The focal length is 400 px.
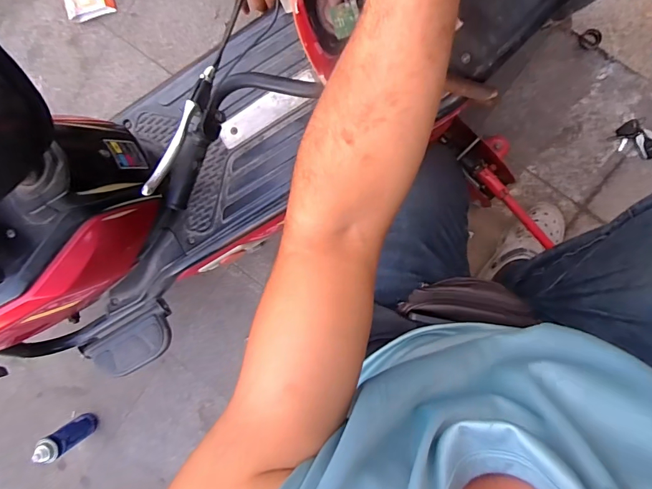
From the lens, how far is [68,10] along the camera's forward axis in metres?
1.02

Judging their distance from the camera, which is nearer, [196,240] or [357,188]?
[357,188]

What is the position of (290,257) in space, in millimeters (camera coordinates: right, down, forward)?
(-28, 10, 306)

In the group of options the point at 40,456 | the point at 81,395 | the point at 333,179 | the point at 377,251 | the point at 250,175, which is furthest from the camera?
the point at 81,395

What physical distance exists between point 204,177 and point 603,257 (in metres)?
0.60

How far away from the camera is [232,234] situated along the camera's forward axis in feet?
2.16

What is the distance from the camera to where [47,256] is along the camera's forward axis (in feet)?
1.54

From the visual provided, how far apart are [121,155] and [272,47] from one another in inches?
11.35

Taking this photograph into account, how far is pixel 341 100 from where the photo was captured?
28.9cm

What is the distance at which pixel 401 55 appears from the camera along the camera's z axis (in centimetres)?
26.8

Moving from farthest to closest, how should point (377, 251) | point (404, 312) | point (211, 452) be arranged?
point (404, 312) > point (377, 251) > point (211, 452)

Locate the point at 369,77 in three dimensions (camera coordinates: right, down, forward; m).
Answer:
(0.030, -0.117, 0.280)

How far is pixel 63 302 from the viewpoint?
0.52 m

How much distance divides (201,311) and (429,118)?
34.16 inches

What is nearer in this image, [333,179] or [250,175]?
[333,179]

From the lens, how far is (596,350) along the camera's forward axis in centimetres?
30.6

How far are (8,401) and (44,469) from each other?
198mm

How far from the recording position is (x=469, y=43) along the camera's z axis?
52.0 cm

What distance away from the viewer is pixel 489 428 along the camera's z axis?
24.1 cm

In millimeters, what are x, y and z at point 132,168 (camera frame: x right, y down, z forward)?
(-251, -98, 518)

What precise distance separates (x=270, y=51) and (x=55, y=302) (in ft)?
1.54

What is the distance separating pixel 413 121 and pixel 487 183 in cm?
59.4

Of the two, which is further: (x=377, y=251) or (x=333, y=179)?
(x=377, y=251)
